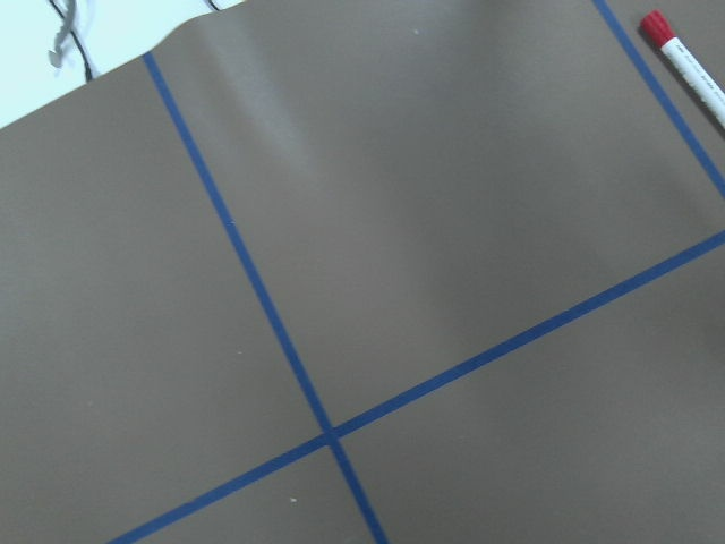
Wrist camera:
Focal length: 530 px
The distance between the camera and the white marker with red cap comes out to 47cm.
